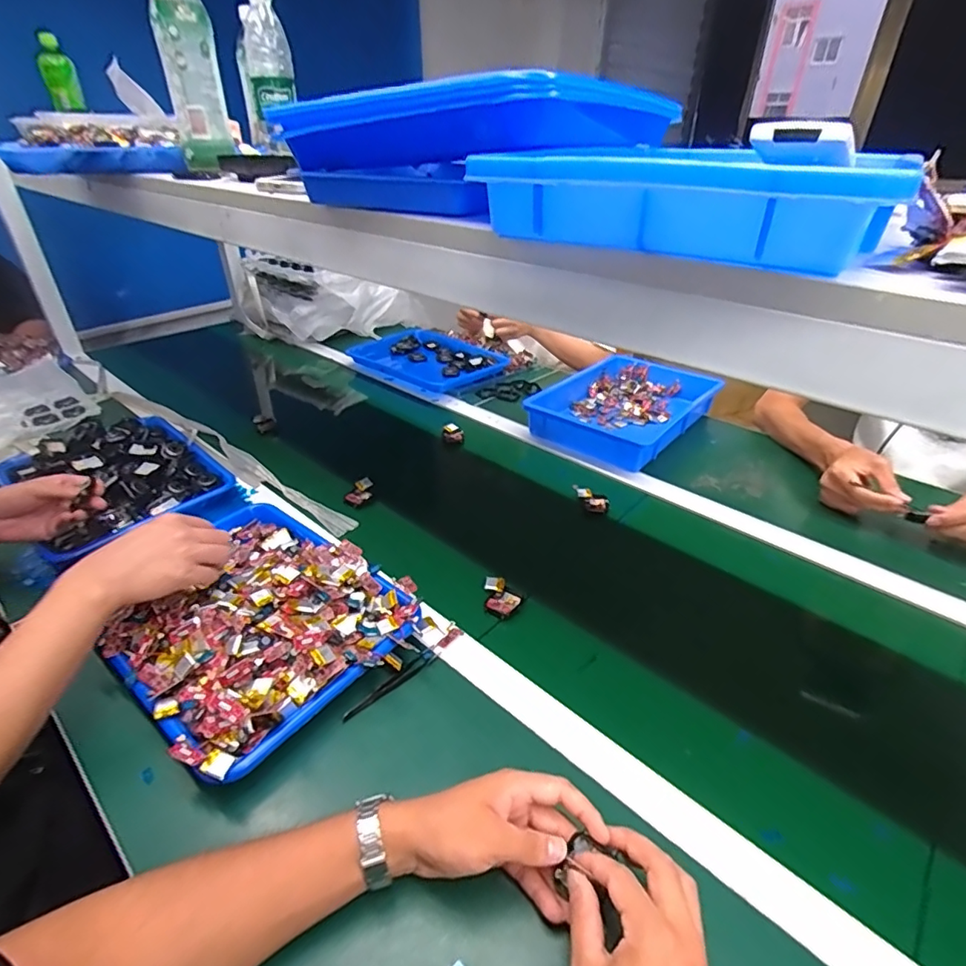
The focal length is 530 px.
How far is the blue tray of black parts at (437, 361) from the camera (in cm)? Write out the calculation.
Edges: (347, 351), (508, 362)
Real size parallel to the image plane ≈ 38.6 cm
Size in the image = √((508 − 347)² + (362 − 351)²) = 161 px
Distance from the camera = focal length × real size / size in the image = 530 × 38.6 / 161 = 127.1 cm
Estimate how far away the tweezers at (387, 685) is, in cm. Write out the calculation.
Edges: (343, 722), (433, 652)
Real size parallel to the image plane ≈ 11.7 cm
Size in the image = √((433 − 343)² + (722 − 652)²) = 114 px
Distance from the camera = focal length × real size / size in the image = 530 × 11.7 / 114 = 54.4 cm
